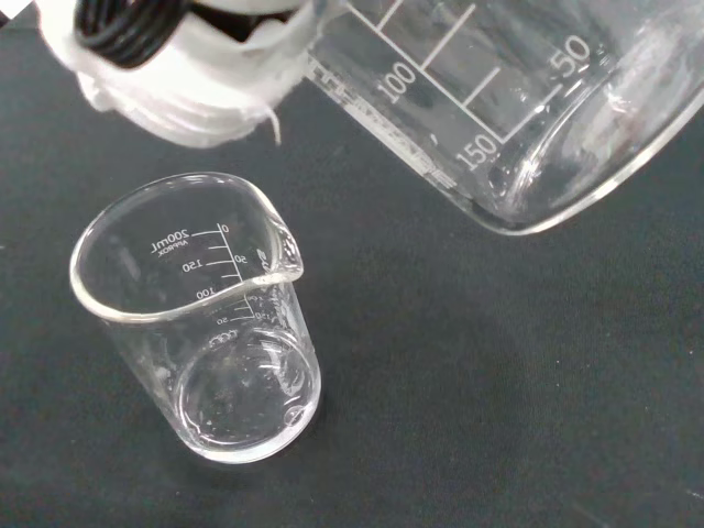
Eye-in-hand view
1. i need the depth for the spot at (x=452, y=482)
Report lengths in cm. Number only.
25.1
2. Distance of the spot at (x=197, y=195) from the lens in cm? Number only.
24.5
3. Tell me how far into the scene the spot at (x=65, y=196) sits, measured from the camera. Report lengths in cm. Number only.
39.9
